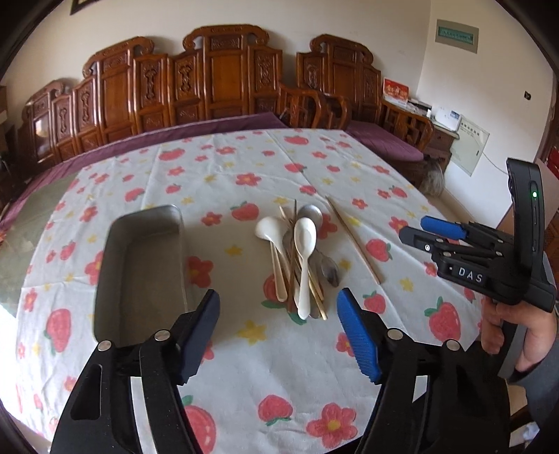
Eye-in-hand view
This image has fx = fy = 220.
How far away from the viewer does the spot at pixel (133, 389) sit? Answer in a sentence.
From where the picture was taken, the spot at pixel (133, 389) is about 6.1 inches away.

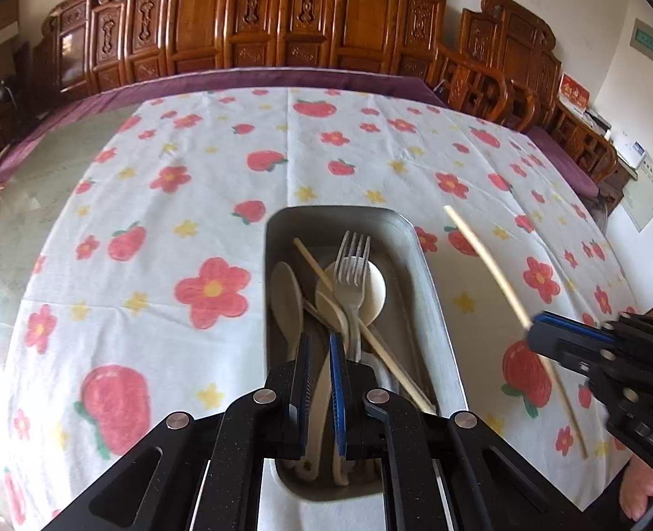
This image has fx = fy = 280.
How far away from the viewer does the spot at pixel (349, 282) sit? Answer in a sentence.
From where the picture was taken, the spot at pixel (349, 282) is about 8.6 inches away.

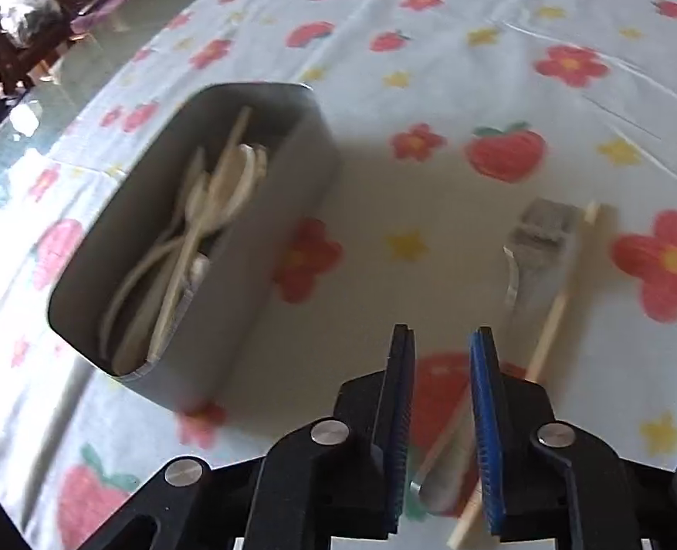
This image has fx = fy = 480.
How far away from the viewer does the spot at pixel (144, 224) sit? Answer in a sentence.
From where the picture was taken, the spot at pixel (144, 224) is about 12.7 inches away.

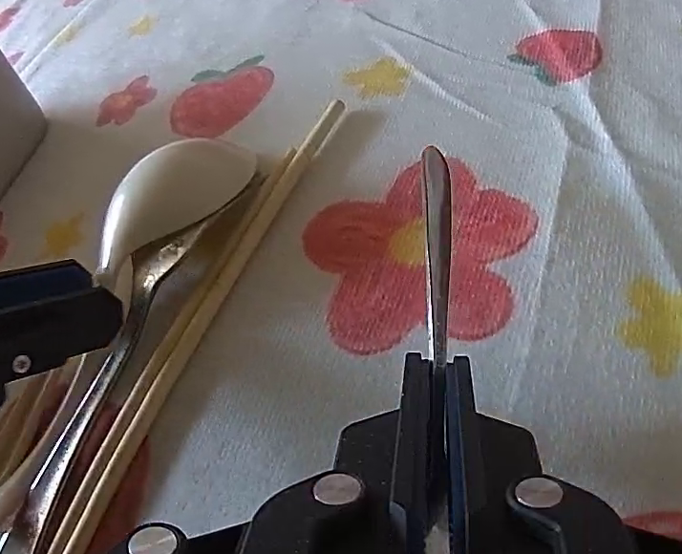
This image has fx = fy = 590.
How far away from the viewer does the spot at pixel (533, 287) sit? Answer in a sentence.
From where the picture was taken, the spot at pixel (533, 287) is about 5.9 inches away.

